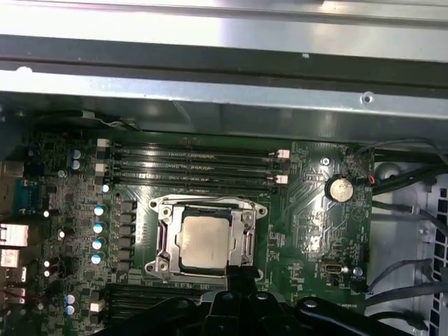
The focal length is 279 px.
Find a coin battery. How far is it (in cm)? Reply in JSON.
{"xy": [339, 187], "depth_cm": 23.9}
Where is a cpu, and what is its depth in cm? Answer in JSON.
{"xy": [204, 241], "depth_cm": 23.7}
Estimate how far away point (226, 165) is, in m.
0.243
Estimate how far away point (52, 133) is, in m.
0.246
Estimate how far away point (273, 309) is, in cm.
10.5
